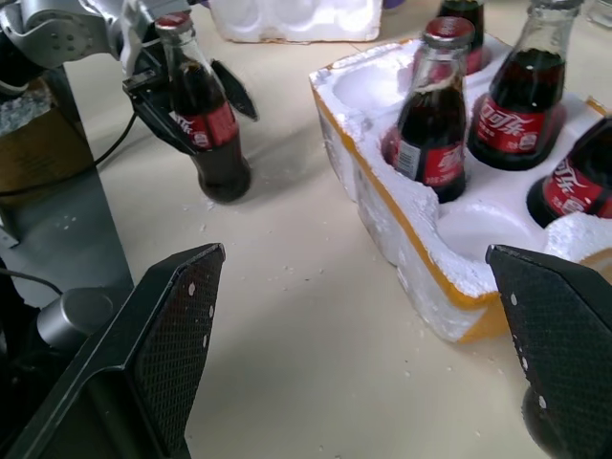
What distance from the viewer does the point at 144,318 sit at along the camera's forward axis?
62 millimetres

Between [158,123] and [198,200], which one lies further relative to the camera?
[198,200]

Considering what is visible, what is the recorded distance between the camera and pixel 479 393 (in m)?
0.264

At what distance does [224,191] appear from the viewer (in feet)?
1.262

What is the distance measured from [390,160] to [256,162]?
195 mm

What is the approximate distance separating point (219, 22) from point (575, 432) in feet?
2.050

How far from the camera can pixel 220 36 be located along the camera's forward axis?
24.08 inches

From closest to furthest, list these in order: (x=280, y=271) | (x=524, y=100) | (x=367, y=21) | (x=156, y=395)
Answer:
(x=156, y=395), (x=524, y=100), (x=280, y=271), (x=367, y=21)

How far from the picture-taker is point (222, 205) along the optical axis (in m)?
0.399

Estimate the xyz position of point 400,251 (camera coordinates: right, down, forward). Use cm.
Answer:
(7.3, 1.7, 28.1)

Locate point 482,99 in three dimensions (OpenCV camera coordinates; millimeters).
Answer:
(140, -100, 290)

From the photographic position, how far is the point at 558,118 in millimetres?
277

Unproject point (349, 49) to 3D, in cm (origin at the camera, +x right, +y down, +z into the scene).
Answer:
(7.1, -26.9, 56.0)

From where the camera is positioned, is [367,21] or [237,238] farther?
[367,21]

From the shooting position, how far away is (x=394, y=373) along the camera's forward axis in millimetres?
278

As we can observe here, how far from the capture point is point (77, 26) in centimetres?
33.9

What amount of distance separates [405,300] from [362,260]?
0.051 metres

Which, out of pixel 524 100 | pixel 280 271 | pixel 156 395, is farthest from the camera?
pixel 280 271

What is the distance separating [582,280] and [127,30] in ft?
1.213

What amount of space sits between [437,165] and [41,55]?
0.368 meters

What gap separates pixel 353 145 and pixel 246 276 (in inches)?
5.87

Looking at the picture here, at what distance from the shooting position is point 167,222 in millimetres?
394

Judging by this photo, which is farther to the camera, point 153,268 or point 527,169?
point 527,169
